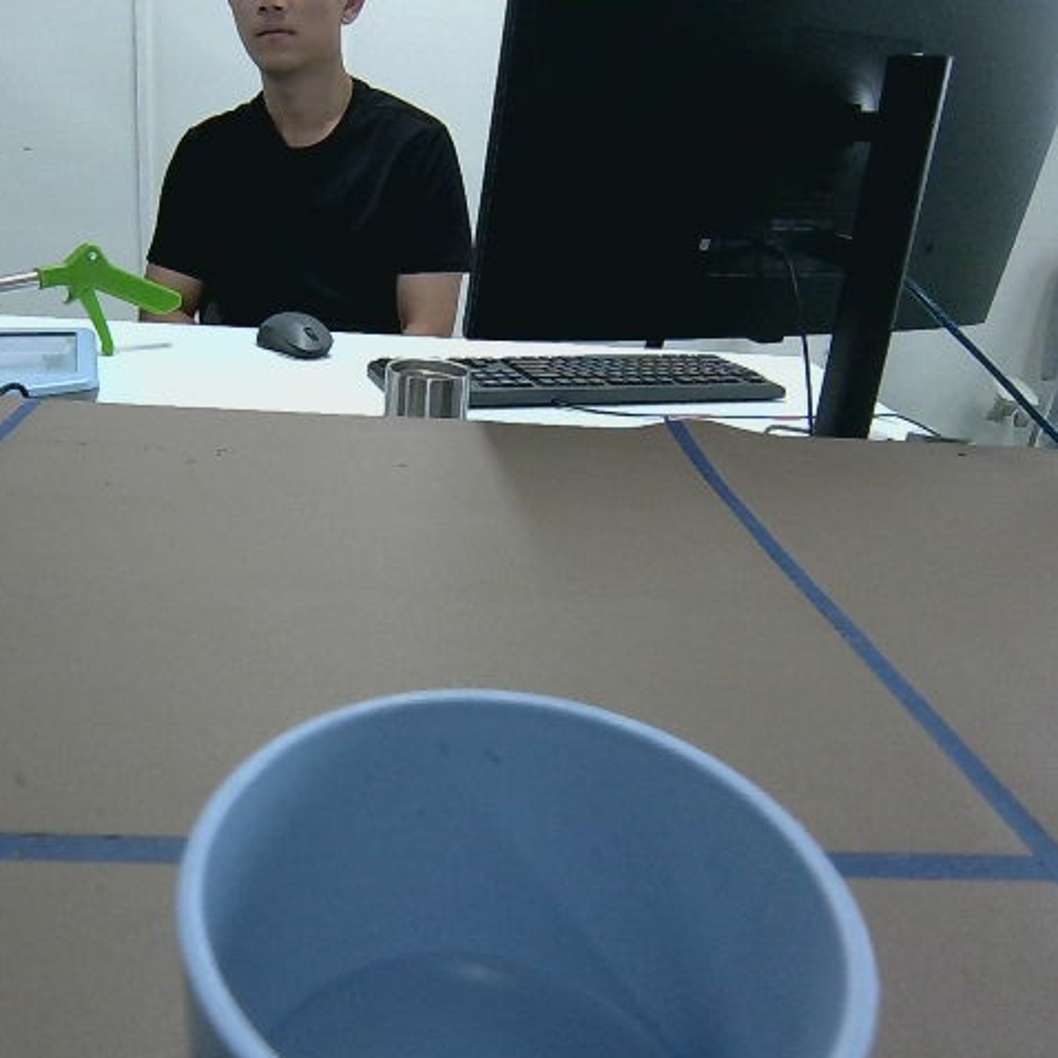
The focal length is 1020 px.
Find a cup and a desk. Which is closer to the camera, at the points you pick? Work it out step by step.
Cup: at (525, 886), depth ≈ 15.9 cm
Desk: at (215, 377), depth ≈ 108.7 cm
Compare the depths: 15.9 < 108.7
Closer to the camera: cup
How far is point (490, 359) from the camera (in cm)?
115.5
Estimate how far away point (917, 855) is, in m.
0.288
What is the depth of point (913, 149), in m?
0.671
